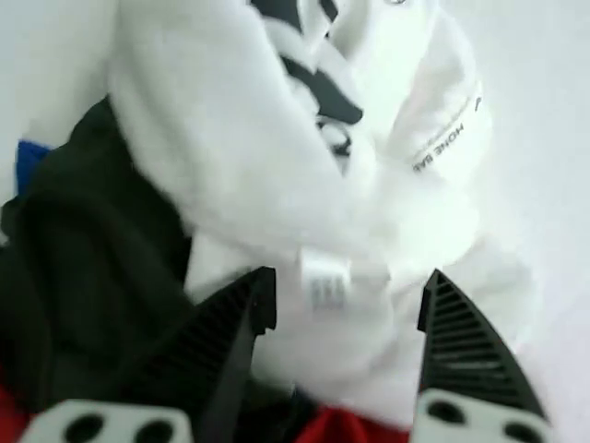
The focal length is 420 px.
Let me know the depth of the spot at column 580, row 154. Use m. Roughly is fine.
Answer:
Somewhere near 0.17m.
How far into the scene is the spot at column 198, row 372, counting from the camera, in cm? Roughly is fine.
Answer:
It's 9cm away.
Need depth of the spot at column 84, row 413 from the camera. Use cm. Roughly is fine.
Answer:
Around 7cm.
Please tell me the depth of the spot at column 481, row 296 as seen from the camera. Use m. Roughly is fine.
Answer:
Its depth is about 0.17m.
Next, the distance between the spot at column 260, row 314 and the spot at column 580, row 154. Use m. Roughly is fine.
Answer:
I get 0.14m.
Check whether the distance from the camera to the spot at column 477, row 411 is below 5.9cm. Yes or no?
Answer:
No
